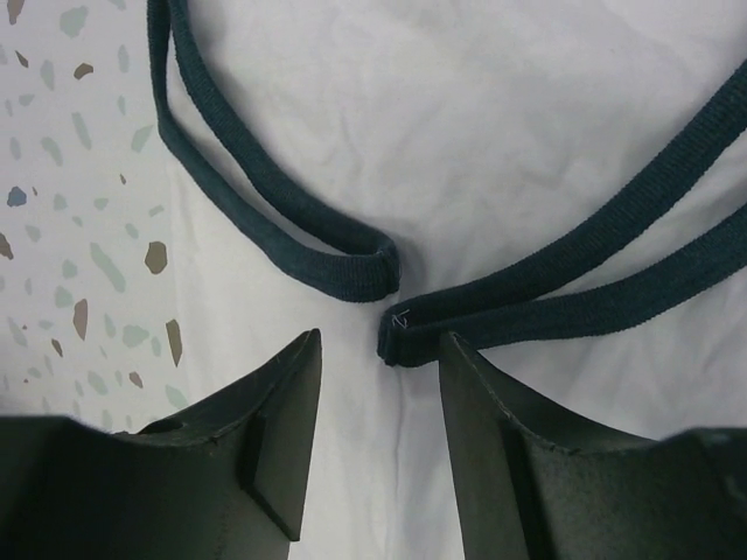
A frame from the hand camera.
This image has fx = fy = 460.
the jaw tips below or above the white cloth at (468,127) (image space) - Below.
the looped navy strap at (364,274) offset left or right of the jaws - Left 0.5 cm.
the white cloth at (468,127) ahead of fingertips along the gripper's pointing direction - 6.2 cm.
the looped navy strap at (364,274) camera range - 15.7 cm.
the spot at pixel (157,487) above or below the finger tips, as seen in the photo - Below.
